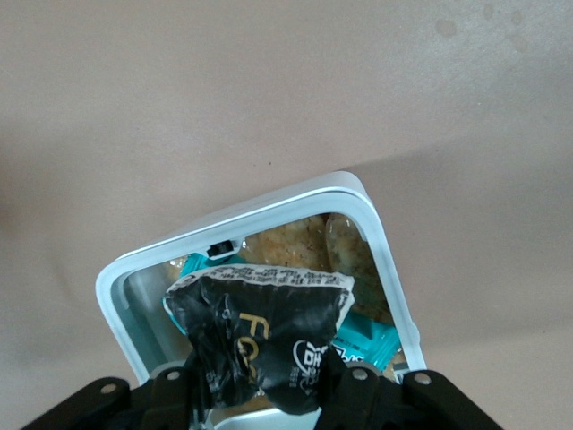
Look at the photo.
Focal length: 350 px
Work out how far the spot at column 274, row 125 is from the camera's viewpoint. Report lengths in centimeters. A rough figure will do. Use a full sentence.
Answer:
In camera coordinates, the spot at column 274, row 125 has a depth of 26 centimetres.
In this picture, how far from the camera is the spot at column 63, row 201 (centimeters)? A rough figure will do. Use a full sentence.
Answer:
The depth of the spot at column 63, row 201 is 30 centimetres.
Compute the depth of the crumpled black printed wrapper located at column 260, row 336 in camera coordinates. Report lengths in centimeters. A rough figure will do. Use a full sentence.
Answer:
The depth of the crumpled black printed wrapper located at column 260, row 336 is 12 centimetres.
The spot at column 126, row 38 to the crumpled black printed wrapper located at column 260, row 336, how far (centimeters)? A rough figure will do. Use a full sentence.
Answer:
The Euclidean distance from the spot at column 126, row 38 to the crumpled black printed wrapper located at column 260, row 336 measures 25 centimetres.
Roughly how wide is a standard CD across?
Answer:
A standard CD is about 12 centimetres across.
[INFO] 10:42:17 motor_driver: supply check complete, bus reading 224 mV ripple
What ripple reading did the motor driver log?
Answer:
224 mV
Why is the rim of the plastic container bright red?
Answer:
It isn't red; it's white or pale blue.
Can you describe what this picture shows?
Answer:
A gripper holds a shiny printed packet over a plastic container of other wrapped items, which sits on a plain beige surface.
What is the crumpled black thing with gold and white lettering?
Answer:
A plastic packet or wrapper
